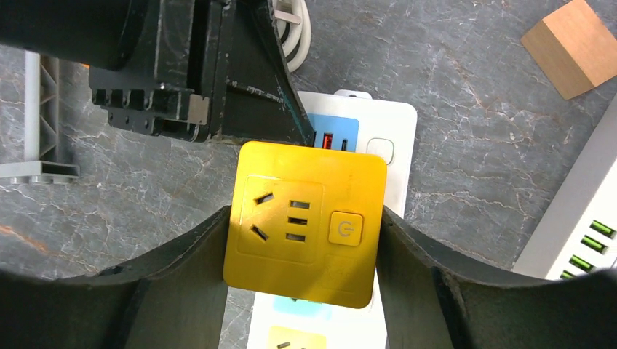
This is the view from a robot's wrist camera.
[request] Please report the distance between the lens and pixel [584, 271].
[reply] around 16.5 cm
[request] Estimate how far from the lens pixel [25, 142] is.
[reply] around 21.5 cm
[request] I'd like to know the distance between pixel [159, 302] and pixel [177, 243].
[reply] around 3.0 cm
[request] Range to pixel [159, 302]?
[reply] around 7.0 cm
